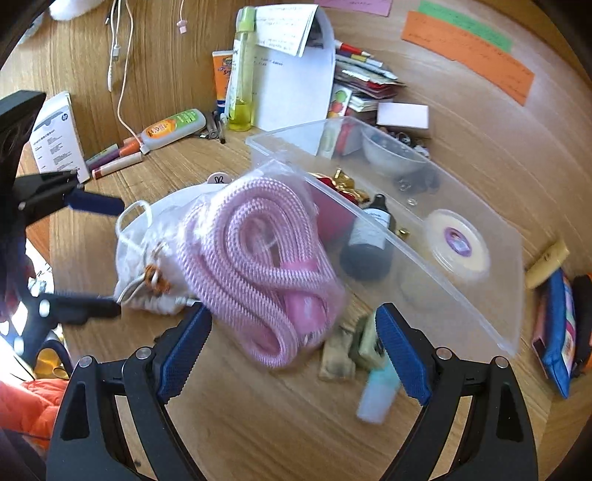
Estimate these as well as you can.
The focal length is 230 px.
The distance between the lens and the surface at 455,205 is 210 mm.
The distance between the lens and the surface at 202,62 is 283 mm.
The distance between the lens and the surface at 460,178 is 280 mm.
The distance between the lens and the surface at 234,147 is 307 mm.
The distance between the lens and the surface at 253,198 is 98 mm.
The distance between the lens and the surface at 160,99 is 280 mm.
